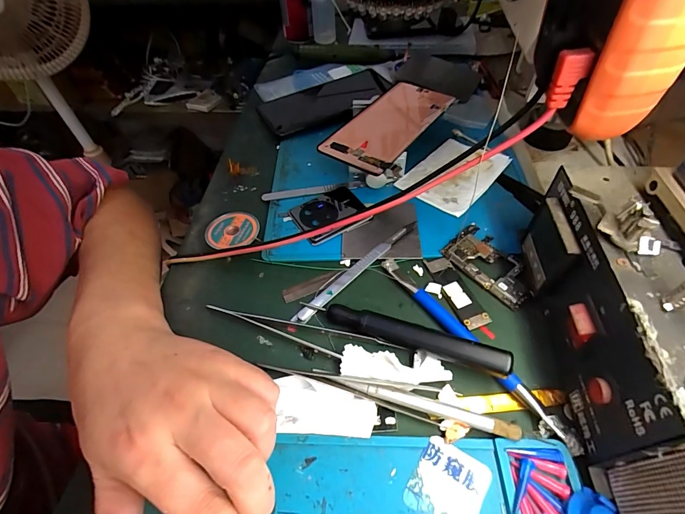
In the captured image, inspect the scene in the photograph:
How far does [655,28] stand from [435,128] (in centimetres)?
24.5

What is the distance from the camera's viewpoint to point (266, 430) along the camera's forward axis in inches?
7.05

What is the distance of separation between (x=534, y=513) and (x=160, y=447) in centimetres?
19.0

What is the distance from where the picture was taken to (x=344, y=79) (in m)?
0.465

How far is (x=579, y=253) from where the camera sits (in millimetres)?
206

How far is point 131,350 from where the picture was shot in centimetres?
20.9

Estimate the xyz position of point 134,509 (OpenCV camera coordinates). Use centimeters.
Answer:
(-9.8, 12.0, 16.8)

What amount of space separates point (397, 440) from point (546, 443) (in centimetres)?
8.4

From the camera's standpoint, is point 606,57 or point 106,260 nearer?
point 606,57

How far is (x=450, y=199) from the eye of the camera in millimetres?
333

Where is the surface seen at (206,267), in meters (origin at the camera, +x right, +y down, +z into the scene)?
(-0.114, 0.009, 0.297)

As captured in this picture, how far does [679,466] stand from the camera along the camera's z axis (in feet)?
0.485

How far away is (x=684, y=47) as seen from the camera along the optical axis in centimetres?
13.5

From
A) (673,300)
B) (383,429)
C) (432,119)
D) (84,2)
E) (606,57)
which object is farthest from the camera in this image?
(84,2)

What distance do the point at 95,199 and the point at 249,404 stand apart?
0.243m

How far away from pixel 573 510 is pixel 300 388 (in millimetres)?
158

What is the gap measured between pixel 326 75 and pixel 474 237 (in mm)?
325

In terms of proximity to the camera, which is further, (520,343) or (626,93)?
(520,343)

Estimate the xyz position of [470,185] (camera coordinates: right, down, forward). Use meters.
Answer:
(0.123, -0.069, 0.343)

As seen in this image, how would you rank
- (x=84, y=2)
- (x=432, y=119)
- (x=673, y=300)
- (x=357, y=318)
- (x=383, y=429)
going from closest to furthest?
(x=673, y=300) < (x=383, y=429) < (x=357, y=318) < (x=432, y=119) < (x=84, y=2)

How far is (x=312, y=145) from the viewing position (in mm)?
387

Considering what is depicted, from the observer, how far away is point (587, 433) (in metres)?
0.195

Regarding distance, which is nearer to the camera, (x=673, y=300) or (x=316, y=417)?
(x=673, y=300)
